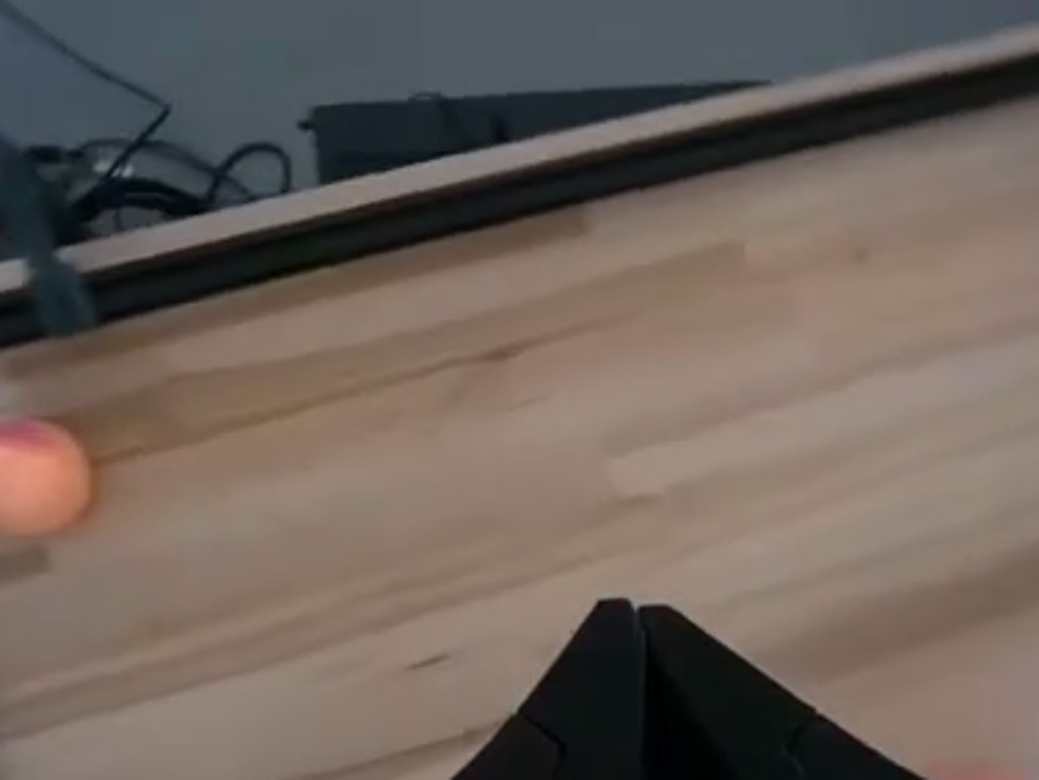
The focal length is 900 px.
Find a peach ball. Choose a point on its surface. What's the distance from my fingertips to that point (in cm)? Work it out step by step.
Where the fingertips would meet: at (640, 655), depth ≈ 11.0 cm
Peach ball: at (20, 475), depth ≈ 37.6 cm
Ahead = object depth - fingertip depth = 37.6 - 11.0 = 26.6 cm
Right of the fingertips ≈ -23.8 cm
Down from the fingertips ≈ -2.9 cm
Straight-line distance = √(ahead² + right² + down²) = √(26.6² + (-23.8)² + (-2.9)²) = 35.8 cm
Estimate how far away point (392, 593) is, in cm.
43.6
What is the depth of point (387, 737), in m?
0.429
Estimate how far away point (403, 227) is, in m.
0.442
